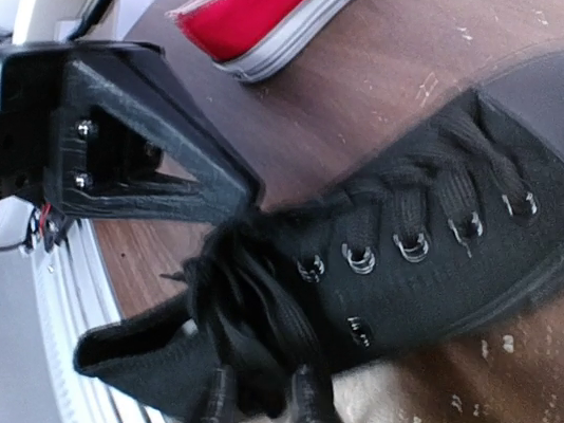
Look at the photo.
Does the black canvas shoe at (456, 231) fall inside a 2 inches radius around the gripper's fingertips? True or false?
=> false
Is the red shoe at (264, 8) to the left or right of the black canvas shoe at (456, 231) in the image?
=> left
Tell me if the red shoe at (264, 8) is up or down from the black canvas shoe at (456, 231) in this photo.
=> up
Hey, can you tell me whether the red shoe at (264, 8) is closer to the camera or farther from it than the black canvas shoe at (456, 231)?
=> farther
